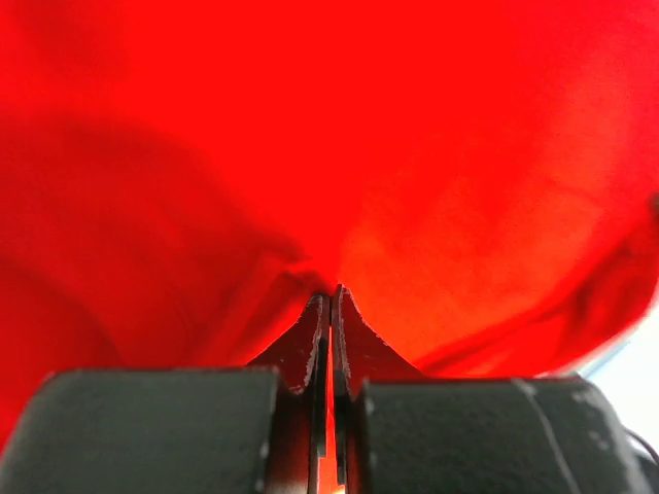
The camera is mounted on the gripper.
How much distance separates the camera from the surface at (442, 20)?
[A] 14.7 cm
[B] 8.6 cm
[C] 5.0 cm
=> [A] 14.7 cm
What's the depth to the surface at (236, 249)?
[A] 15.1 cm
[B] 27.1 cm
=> [A] 15.1 cm
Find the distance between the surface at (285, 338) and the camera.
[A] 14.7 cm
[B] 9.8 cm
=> [B] 9.8 cm
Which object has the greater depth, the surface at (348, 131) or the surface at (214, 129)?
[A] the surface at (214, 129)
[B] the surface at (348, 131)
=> [B] the surface at (348, 131)
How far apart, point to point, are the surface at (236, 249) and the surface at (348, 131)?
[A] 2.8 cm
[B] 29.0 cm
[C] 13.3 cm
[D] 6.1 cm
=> [D] 6.1 cm
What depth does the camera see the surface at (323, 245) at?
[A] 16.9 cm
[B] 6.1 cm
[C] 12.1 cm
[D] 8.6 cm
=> [A] 16.9 cm
